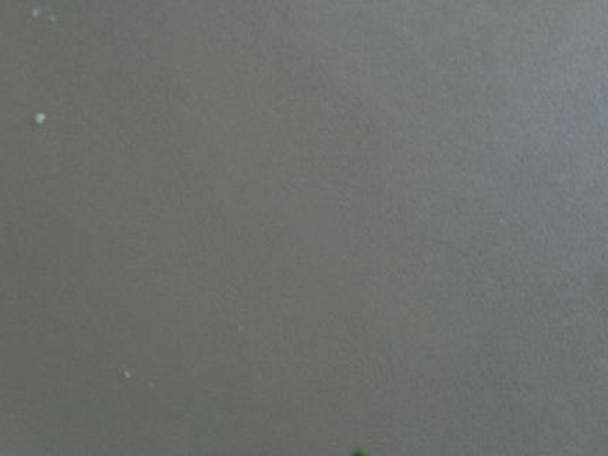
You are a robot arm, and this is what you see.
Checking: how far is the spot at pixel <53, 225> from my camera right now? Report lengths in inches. 7
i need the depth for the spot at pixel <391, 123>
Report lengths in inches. 7
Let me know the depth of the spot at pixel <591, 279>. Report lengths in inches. 7
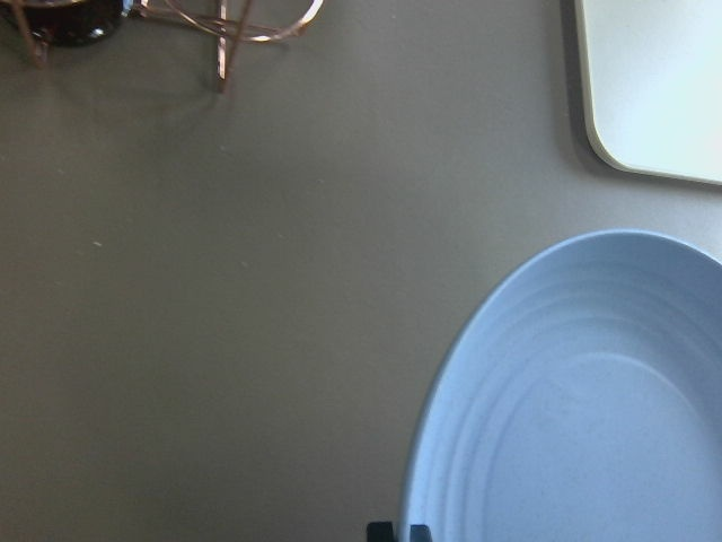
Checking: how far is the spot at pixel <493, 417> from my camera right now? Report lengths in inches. 8
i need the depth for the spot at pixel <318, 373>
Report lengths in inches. 12
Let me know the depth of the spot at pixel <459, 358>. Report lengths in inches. 7
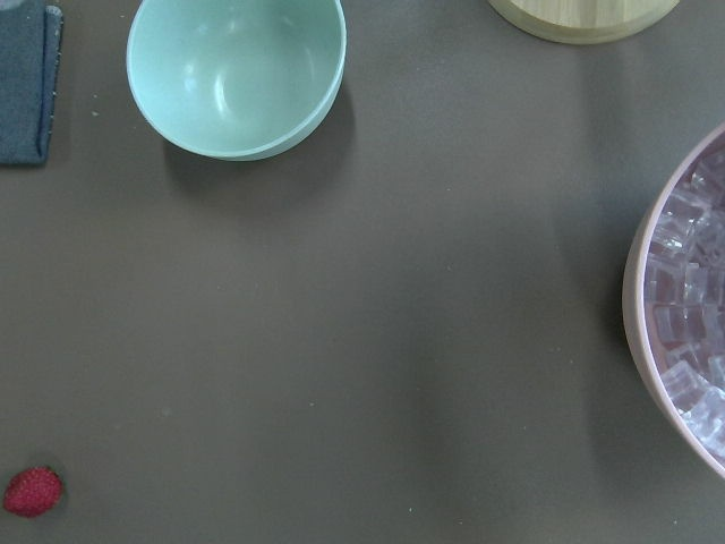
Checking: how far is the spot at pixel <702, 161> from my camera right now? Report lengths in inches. 10
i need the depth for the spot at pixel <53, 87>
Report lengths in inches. 15
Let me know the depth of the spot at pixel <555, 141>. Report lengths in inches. 13
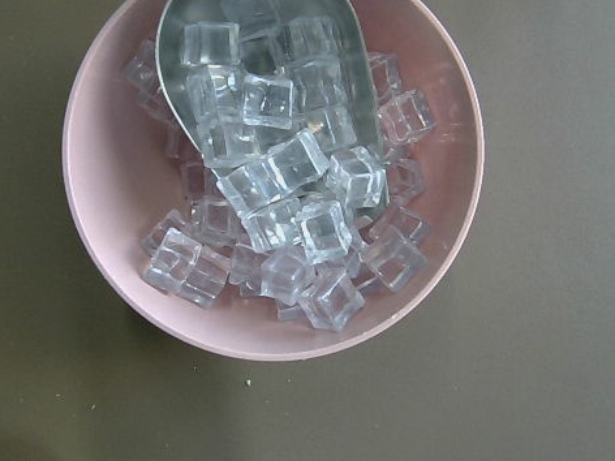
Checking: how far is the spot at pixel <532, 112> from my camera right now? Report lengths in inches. 15
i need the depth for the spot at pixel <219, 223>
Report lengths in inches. 13
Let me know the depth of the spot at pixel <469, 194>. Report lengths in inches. 12
